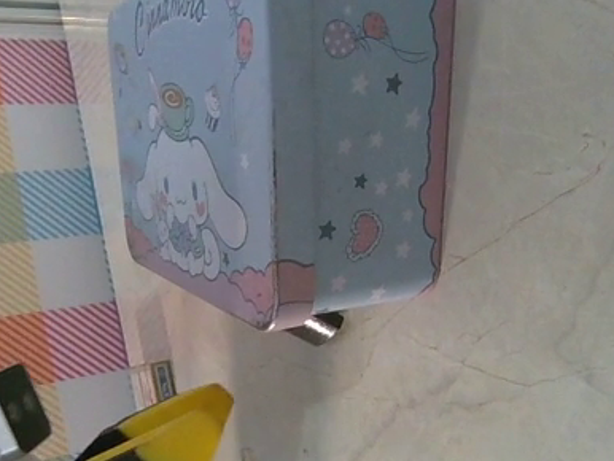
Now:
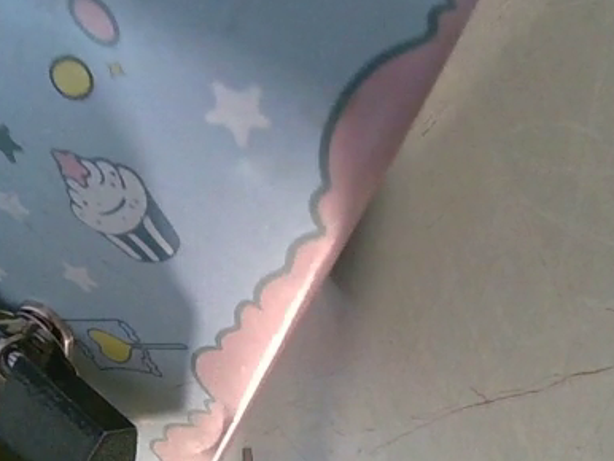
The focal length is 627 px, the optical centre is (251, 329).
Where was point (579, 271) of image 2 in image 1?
[512, 155]
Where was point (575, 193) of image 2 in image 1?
[500, 108]
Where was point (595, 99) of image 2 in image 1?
[503, 49]
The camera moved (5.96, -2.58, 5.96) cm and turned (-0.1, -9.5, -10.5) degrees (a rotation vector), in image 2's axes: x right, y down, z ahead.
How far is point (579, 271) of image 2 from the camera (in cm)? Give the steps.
In image 1: (512, 155)
Lens distortion: small
Without the rotation = (512, 155) rotated by (0.1, 9.5, 10.5) degrees = (675, 203)
Shift in x = 675 − 579 = 96 px
Pixels from centre = 675 − 251 = 424 px
Depth = (focal length × move right − pixels from centre × move ahead) / shift = (627 × 5.96 − 424 × 5.96) / 96 = (3736.92 − 2527.04) / 96 = 1209.88 / 96 = 12.6 cm
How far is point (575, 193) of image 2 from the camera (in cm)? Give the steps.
In image 1: (500, 108)
Lens distortion: small
Without the rotation = (500, 108) rotated by (0.1, 9.5, 10.5) degrees = (671, 150)
Shift in x = 671 − 575 = 96 px
Pixels from centre = 671 − 251 = 420 px
Depth = (focal length × move right − pixels from centre × move ahead) / shift = (627 × 5.96 − 420 × 5.96) / 96 = (3736.92 − 2503.2) / 96 = 1233.72 / 96 = 12.9 cm
